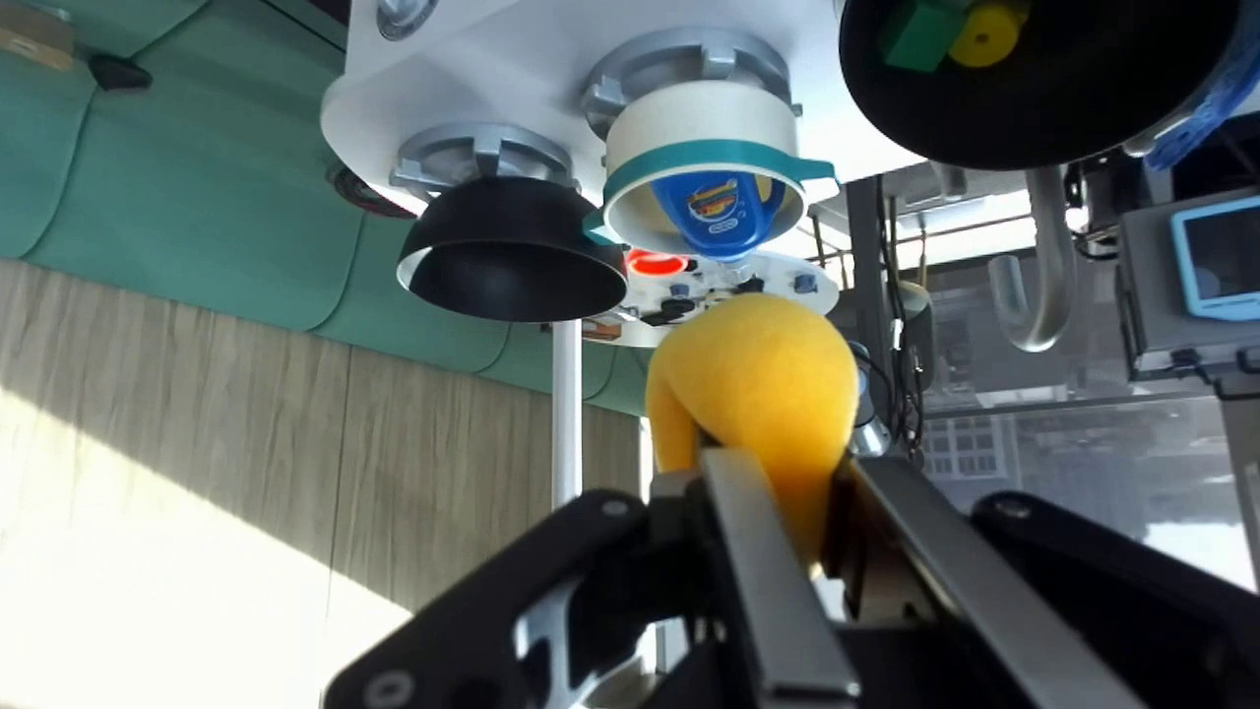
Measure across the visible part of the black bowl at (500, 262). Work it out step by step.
Real size ≈ 14.6 cm
Edge pixels: (405, 244), (622, 254)
Size in the image = √((622 − 405)² + (254 − 244)²) = 217 px
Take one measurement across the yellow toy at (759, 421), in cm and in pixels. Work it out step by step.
Real size ≈ 4.1 cm
Edge pixels: (646, 392), (847, 444)
Size in the image = √((847 − 646)² + (444 − 392)²) = 208 px
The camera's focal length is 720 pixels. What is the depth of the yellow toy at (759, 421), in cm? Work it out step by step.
Distance = focal length × real size / size in the image = 720 × 4.1 / 208 = 14.2 cm
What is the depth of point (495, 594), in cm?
9.3
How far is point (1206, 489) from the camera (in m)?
3.221
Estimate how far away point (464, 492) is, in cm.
297.6
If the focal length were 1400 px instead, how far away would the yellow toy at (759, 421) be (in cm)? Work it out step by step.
Distance = focal length × real size / size in the image = 1400 × 4.1 / 208 = 27.6 cm
